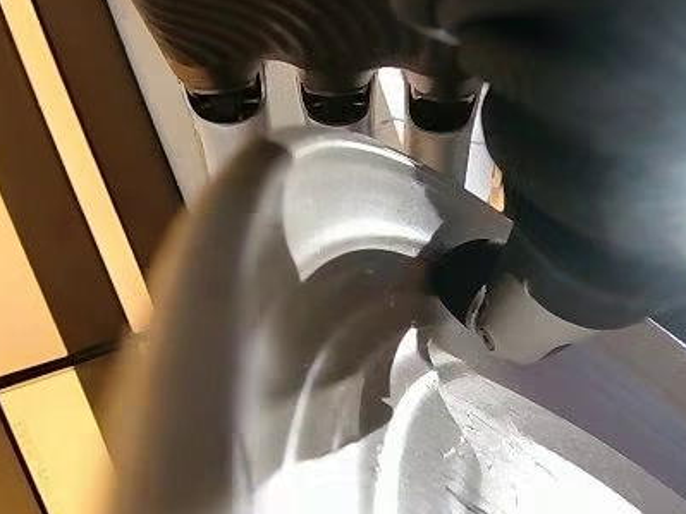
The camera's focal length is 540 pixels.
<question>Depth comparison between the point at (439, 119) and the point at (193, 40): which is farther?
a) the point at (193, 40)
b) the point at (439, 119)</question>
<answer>b</answer>
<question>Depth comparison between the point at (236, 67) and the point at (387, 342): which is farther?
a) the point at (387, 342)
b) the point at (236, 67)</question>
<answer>a</answer>
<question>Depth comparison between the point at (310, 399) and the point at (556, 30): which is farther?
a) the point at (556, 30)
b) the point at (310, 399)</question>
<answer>b</answer>
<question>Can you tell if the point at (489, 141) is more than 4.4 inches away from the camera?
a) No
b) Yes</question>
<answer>a</answer>
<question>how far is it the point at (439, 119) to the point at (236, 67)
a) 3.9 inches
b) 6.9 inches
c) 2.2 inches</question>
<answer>c</answer>
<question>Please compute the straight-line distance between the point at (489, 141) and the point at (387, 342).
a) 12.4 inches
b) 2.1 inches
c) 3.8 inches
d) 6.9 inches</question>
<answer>c</answer>
